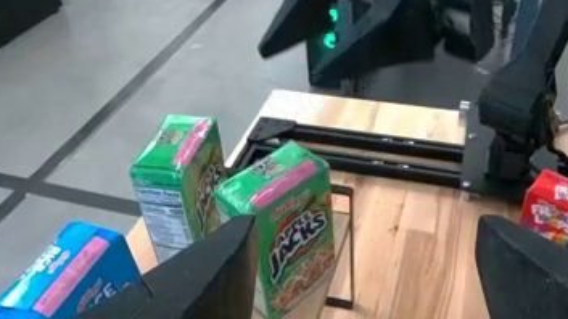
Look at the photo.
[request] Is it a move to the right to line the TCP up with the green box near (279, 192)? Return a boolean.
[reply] false
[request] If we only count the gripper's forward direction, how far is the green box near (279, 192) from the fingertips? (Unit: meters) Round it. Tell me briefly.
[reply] 0.22 m in the pointing direction.
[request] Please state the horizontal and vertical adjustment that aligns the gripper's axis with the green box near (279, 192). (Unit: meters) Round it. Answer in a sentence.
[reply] It's 0.04 m left and 0.09 m down.
